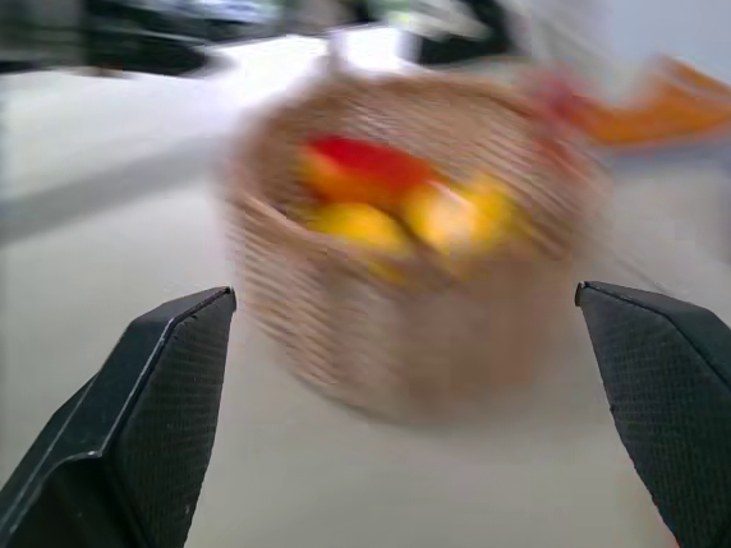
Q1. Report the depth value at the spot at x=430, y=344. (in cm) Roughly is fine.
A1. 22 centimeters.

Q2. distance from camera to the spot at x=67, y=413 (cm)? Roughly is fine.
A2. 6 centimeters.

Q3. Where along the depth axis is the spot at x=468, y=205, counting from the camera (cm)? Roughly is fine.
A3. 30 centimeters.

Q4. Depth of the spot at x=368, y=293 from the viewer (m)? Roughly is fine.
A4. 0.20 meters.

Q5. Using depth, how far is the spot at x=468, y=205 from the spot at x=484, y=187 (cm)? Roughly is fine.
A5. 2 centimeters.

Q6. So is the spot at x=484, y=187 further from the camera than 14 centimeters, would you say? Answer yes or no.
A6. Yes.

